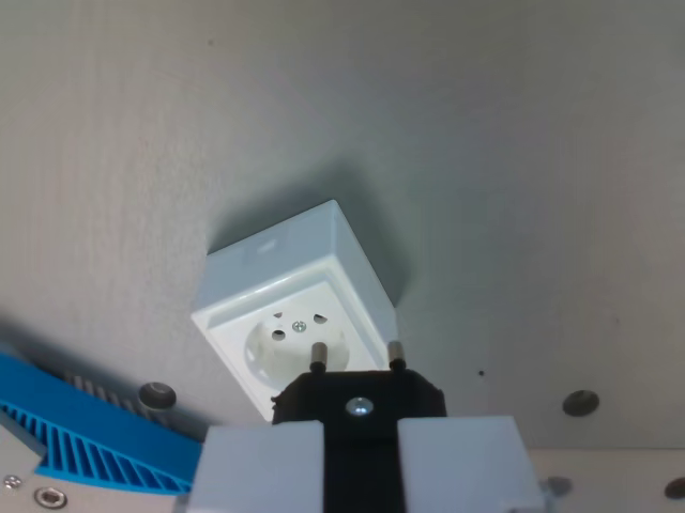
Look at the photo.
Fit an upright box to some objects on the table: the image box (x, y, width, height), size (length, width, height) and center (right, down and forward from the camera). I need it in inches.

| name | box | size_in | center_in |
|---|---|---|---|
| white power socket | [193, 201, 205, 219] | [2.4, 2.2, 1.9] | [-0.7, 0.7, 10.8] |

